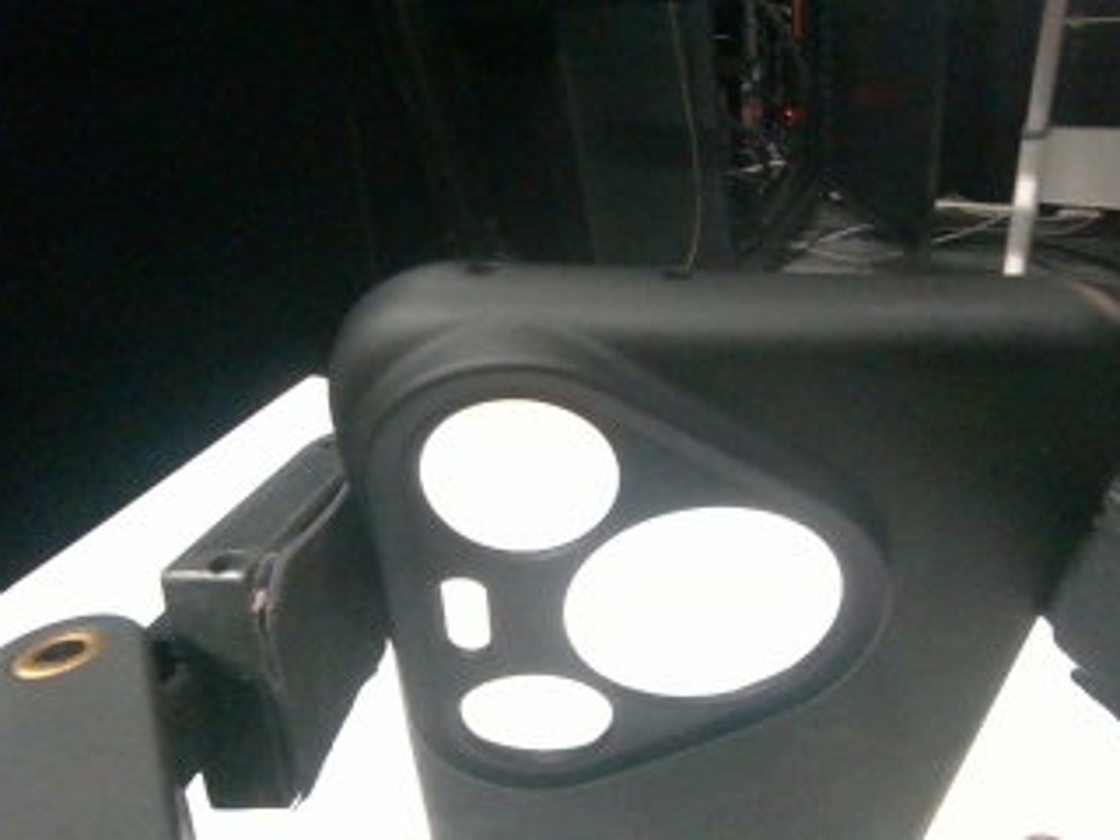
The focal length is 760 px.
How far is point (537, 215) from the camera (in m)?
1.539
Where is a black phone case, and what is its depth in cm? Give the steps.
Pixel: (733, 561)
Endpoints: (379, 551), (1069, 551)
Size in pixels = 1069 − 379 = 690 px
True size ≈ 7.2 cm
Depth = focal length × true size / size in pixels = 760 × 7.2 / 690 = 7.9 cm
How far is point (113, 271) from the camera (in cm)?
101.9
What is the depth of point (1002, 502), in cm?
7.7
